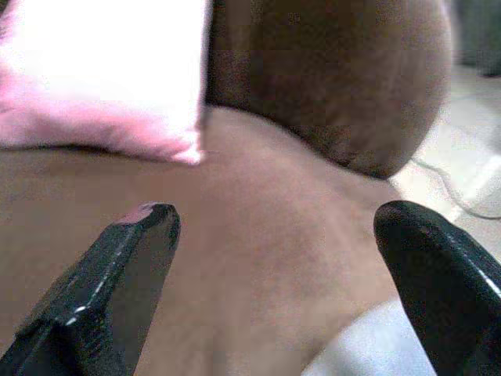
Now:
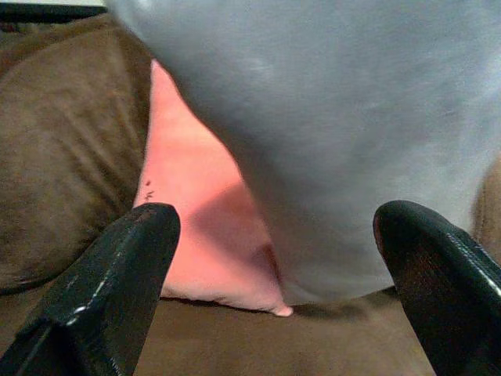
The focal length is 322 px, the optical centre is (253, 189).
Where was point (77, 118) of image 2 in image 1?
out of view
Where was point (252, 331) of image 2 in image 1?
[152, 173]
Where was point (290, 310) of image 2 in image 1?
[201, 156]
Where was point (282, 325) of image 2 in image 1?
[191, 170]
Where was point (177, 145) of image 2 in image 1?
out of view
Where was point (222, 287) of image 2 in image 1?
[110, 114]
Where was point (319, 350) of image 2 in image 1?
[234, 191]
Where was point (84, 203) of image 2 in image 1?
out of view
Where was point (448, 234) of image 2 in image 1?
on the gripper
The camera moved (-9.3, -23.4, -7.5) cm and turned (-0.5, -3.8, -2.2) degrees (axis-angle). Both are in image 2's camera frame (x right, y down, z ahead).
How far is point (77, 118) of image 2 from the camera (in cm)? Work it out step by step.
Same point in image 1: out of view, so can't triangulate
Estimated depth ≈ 51.2 cm
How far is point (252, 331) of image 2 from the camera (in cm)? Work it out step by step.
Same point in image 1: (152, 173)
Lens distortion: small
Corrected for the turn = (152, 173) rotated by (0.5, 3.8, 2.2) degrees = (176, 167)
Disparity in y = 167 - 331 = -164 px
Pixels from centre = 167 - 189 = -22 px
Depth = (focal length · move down - pixels from centre · move ahead) / disparity = (322 · (-23.4) - (-22) · (-7.5)) / (-164) = (-7534.8 - 165) / (-164) = -7699.8 / (-164) = 47.0 cm
